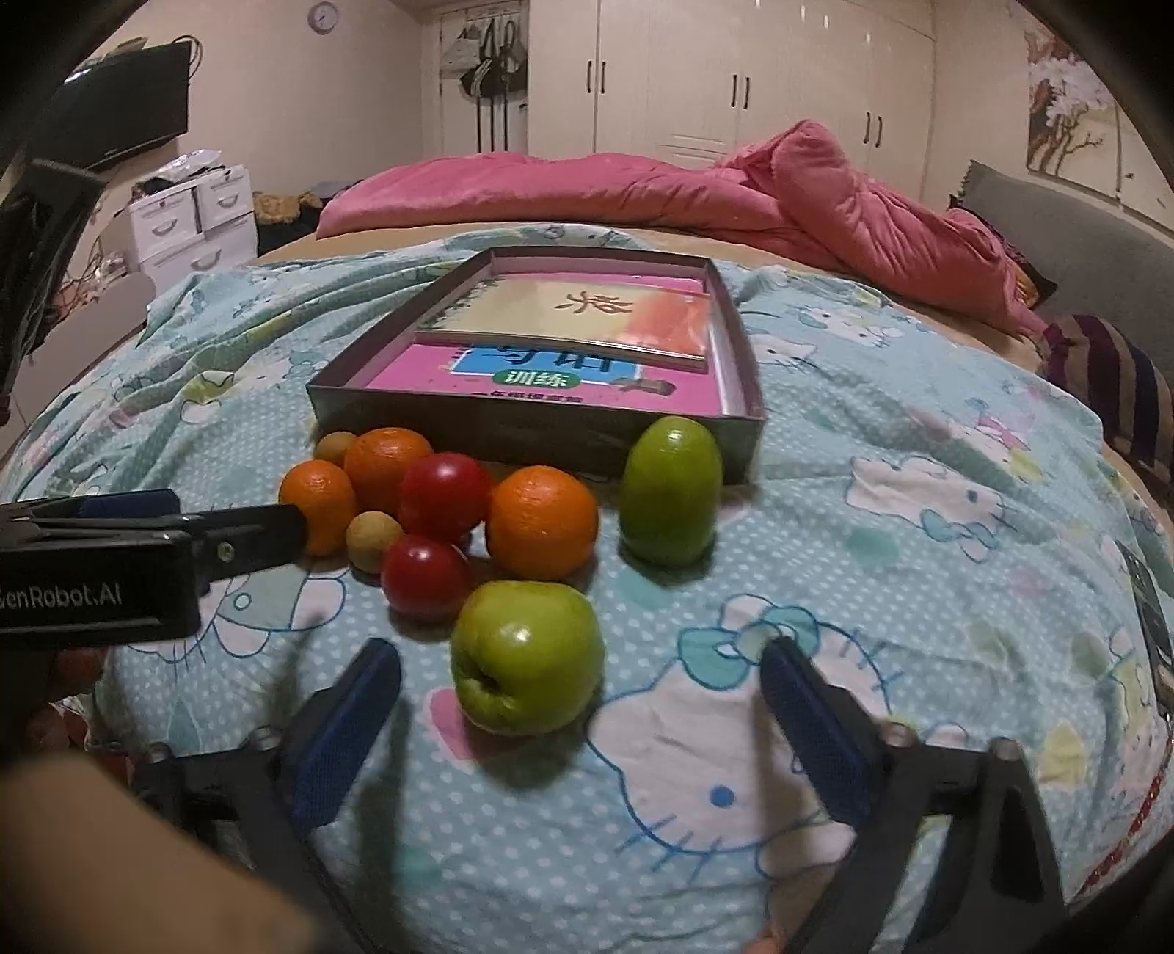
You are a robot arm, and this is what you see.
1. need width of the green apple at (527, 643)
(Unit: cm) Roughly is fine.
4
